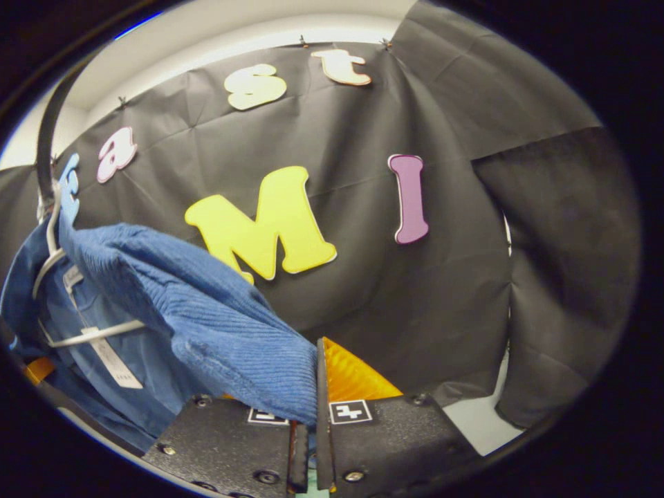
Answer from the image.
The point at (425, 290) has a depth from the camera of 66.3 cm.
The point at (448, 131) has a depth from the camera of 62.8 cm.
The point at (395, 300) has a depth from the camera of 64.5 cm.
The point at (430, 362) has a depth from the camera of 72.6 cm.
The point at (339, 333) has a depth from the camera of 61.3 cm.
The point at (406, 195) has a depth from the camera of 61.3 cm.
